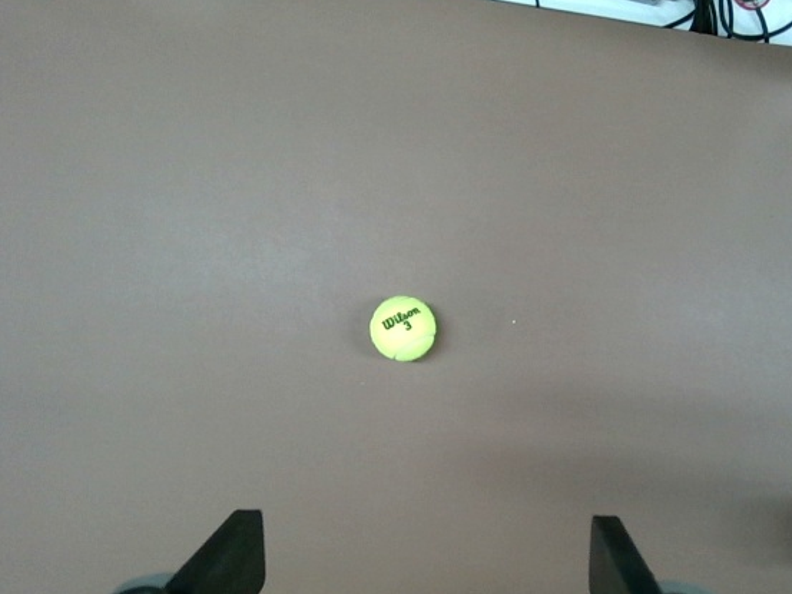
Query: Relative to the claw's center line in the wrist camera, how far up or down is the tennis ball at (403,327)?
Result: 37 millimetres up
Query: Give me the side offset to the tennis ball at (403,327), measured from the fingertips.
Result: 51 millimetres to the left
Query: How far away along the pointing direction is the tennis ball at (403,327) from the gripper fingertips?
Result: 403 millimetres
